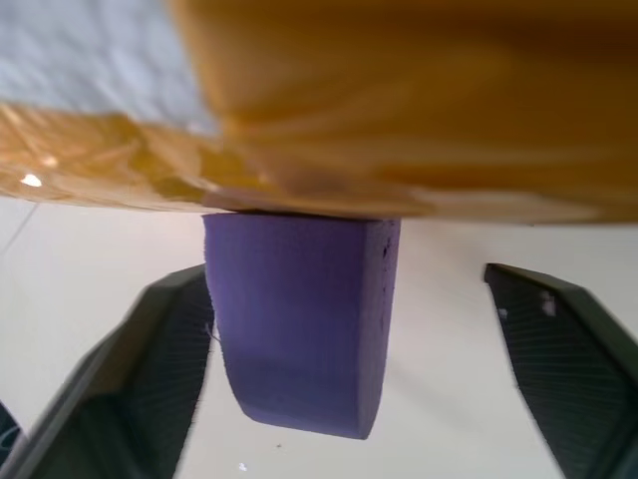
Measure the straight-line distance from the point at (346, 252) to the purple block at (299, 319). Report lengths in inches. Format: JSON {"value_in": 0.6}
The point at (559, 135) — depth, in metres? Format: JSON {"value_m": 0.046}
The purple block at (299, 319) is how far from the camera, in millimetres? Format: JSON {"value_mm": 71}
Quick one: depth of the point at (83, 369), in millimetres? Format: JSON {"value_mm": 64}
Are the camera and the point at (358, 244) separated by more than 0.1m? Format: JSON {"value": false}
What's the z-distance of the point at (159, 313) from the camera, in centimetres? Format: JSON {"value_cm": 7.4}
